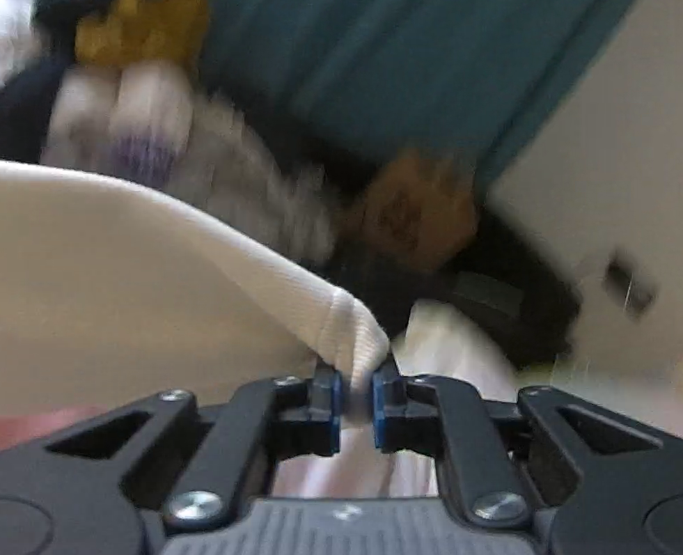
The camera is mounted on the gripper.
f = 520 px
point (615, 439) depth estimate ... 7 cm
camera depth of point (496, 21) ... 136 cm
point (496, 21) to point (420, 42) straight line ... 25 cm
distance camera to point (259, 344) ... 14 cm
